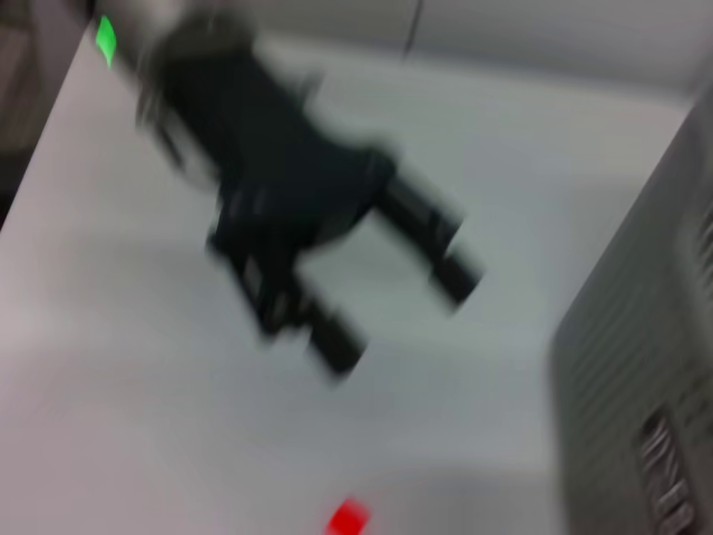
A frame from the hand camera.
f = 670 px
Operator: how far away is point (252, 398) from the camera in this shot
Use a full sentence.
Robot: The distance between the lens and point (252, 398) is 0.408 metres.
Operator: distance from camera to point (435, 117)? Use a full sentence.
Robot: The estimated depth of point (435, 117) from the camera is 0.630 metres.
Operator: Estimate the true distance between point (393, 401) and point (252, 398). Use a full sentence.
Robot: From point (393, 401) to point (252, 398) it is 0.088 metres.
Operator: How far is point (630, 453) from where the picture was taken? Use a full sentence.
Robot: In this image, the depth of point (630, 453) is roughly 0.312 metres.
